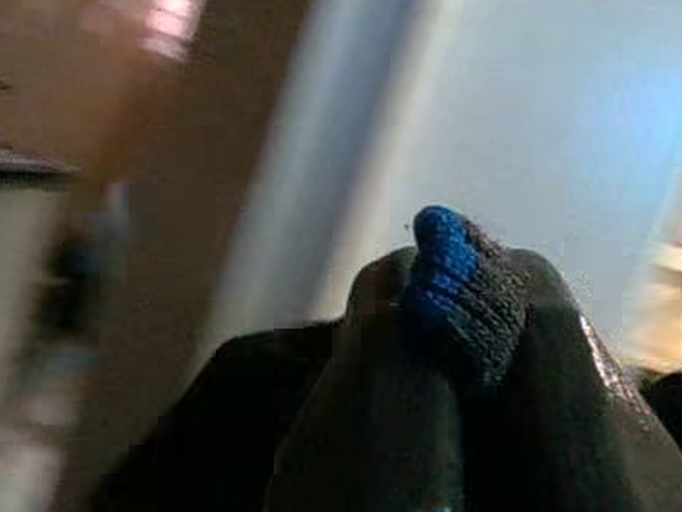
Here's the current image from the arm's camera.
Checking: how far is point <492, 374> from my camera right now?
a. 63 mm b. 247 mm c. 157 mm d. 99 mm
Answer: a. 63 mm
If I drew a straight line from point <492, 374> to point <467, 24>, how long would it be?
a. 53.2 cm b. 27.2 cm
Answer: b. 27.2 cm
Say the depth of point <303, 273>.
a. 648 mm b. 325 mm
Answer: b. 325 mm
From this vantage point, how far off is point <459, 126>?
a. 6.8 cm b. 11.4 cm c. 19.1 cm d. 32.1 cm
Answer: d. 32.1 cm
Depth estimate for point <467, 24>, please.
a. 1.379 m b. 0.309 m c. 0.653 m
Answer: b. 0.309 m
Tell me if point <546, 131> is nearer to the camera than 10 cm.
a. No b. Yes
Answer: a. No
